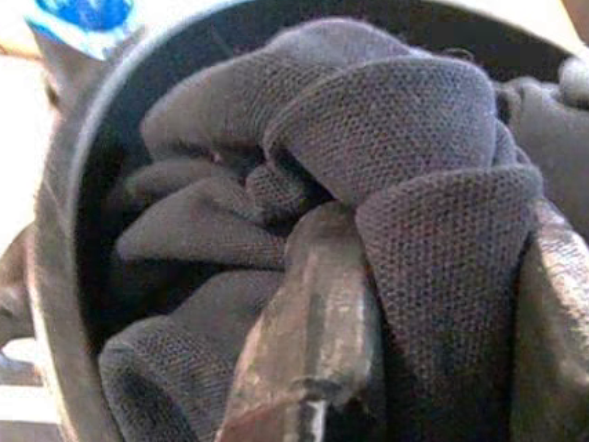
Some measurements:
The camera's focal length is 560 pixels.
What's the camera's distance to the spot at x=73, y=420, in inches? 3.9in.
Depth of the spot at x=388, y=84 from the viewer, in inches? 2.8in.
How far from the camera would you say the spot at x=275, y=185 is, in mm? 94mm.
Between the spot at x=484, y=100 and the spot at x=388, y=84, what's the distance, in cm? 1.4cm.
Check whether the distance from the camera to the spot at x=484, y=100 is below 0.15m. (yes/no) Yes.
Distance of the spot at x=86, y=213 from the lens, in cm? 14.9cm.
